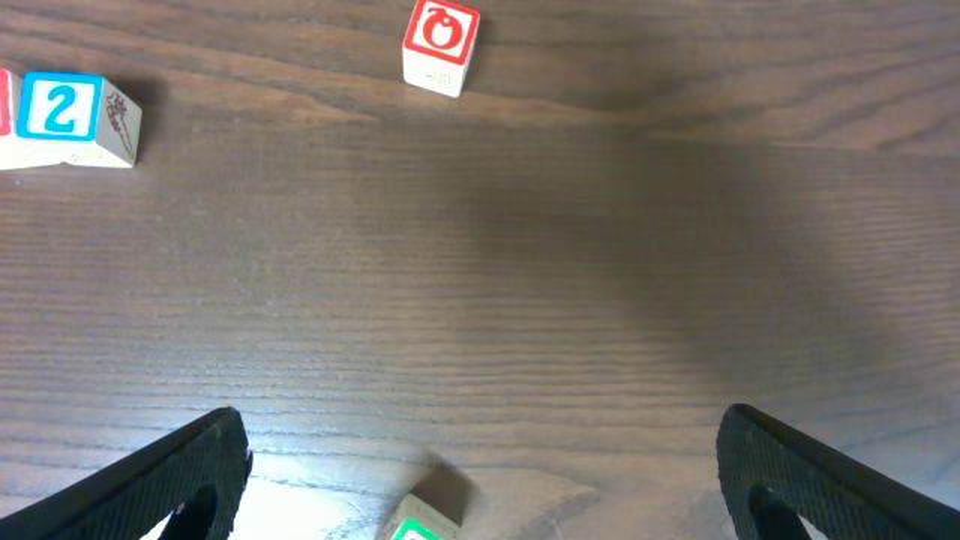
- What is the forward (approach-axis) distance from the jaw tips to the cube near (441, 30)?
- 17.4 cm.
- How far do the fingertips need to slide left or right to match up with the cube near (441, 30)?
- Left by 1.7 cm.
